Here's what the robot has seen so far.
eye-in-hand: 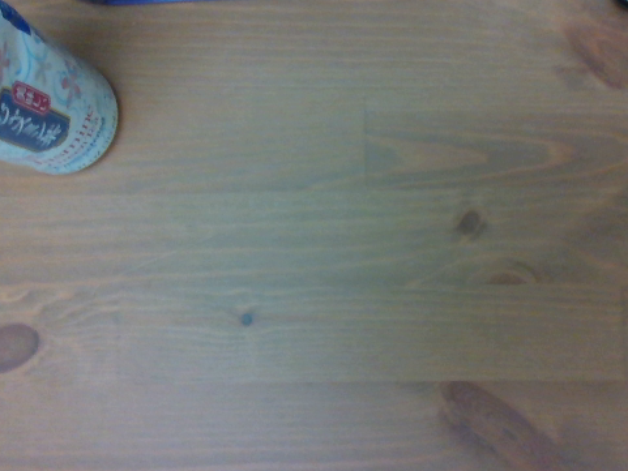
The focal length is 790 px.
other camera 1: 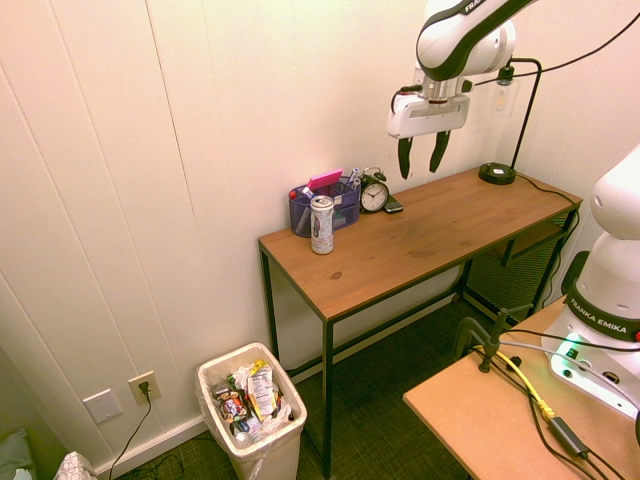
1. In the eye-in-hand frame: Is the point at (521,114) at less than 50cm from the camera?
yes
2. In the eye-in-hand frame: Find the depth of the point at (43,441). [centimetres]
around 37.3cm
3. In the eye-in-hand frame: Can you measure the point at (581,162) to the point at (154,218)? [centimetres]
around 20.2cm
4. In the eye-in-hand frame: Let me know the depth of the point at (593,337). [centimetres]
around 36.0cm
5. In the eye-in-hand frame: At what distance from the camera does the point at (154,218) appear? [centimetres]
around 37.8cm
